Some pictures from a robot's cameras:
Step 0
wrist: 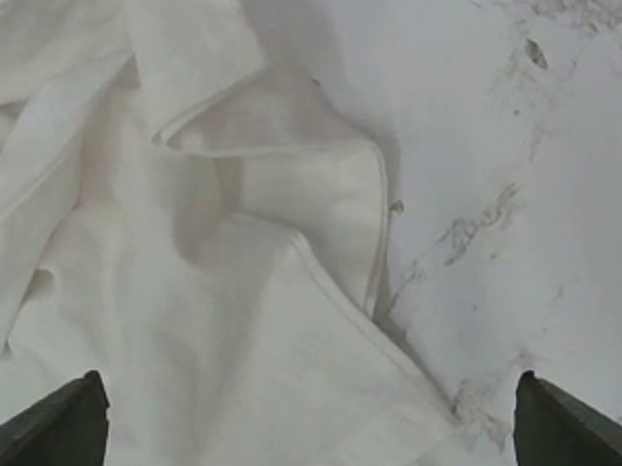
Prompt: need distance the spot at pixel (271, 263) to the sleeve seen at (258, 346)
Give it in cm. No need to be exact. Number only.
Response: 3

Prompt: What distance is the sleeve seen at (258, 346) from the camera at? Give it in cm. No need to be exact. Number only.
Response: 32

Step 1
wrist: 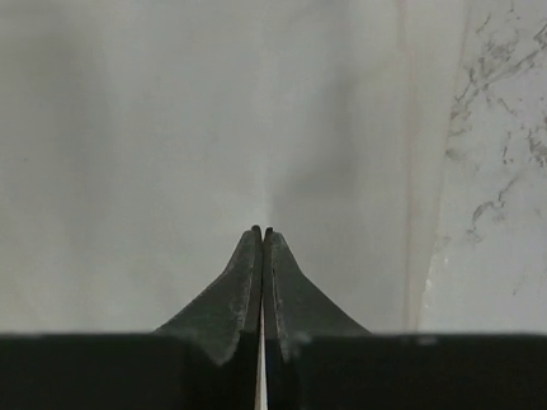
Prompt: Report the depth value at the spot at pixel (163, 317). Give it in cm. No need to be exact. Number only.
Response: 18

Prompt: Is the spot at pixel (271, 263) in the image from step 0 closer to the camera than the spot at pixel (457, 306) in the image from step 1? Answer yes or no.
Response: No

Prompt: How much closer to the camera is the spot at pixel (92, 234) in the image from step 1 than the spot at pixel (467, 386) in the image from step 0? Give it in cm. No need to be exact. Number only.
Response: 12

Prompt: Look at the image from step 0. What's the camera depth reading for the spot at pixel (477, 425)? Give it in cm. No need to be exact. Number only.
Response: 30

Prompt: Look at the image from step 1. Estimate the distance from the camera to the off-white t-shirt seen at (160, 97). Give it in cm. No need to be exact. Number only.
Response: 17

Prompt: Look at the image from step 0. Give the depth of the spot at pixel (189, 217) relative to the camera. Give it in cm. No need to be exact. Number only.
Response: 32

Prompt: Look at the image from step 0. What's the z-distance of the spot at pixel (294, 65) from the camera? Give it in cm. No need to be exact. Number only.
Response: 34

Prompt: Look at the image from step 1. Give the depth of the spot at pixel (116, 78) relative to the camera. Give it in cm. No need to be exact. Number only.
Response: 17

